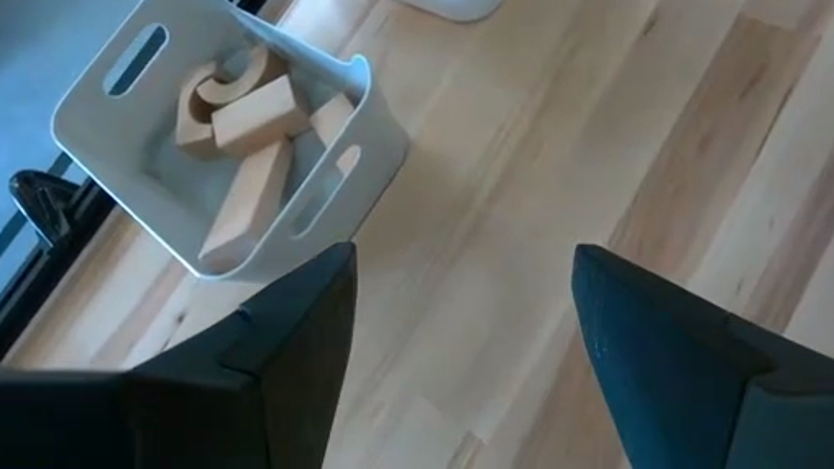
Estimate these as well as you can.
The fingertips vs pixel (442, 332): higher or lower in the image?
higher
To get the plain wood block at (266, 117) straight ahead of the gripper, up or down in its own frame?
down
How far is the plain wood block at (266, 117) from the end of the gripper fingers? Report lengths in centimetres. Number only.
27.2
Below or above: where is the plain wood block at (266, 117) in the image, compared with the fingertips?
above
